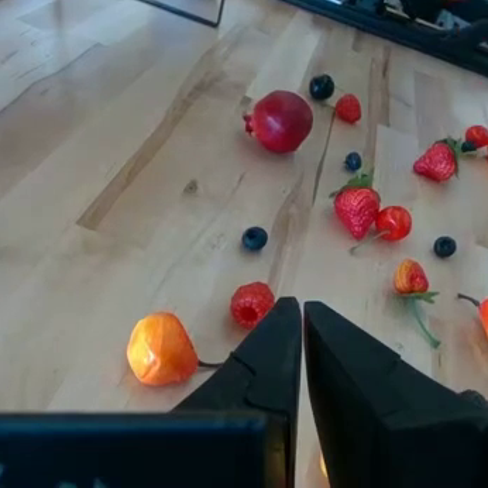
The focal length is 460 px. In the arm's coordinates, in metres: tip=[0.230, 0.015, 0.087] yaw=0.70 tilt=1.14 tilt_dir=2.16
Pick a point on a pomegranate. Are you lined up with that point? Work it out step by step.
Pomegranate: at (279, 120)
Spot straight below the gripper: (212, 481)
Gap right in the image ~ 0.028 m
Gap up in the image ~ 0.255 m
Image right, in the arm's axes = (cos(yaw), sin(yaw)) = (cos(0.70), sin(0.70)) = (0.765, 0.644)
Image up, in the arm's axes = (-sin(yaw), cos(yaw)) = (-0.644, 0.765)
Move = gap right * image right + gap up * image up = 0.028 * (0.765, 0.644) + 0.255 * (-0.644, 0.765) = (-0.143, 0.213) m
Target = tip + move = (0.230, 0.015) + (-0.143, 0.213) = (0.087, 0.228) m
Length of the move = sqrt((-0.143)**2 + 0.213**2) = 0.257 m
Lined up (within 0.02 m)? 0.257 >= 0.02, so no
